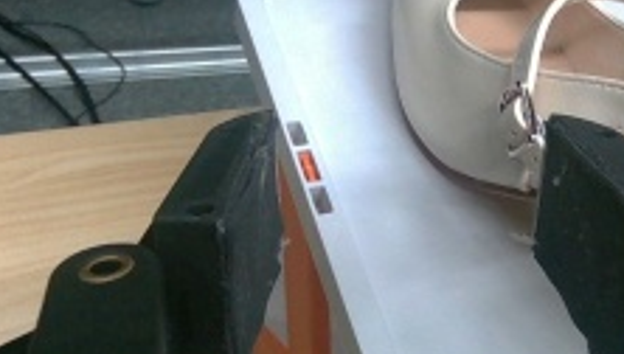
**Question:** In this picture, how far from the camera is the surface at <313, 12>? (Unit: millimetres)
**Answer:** 238 millimetres

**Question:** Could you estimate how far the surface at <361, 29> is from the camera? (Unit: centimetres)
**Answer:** 23.7 centimetres

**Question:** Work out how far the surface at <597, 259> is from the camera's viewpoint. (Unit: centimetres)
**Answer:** 8.4 centimetres

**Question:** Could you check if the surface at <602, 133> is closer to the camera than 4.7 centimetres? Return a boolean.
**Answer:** false

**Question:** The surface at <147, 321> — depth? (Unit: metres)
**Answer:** 0.065 metres

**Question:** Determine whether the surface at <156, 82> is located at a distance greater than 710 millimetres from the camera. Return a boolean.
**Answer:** true

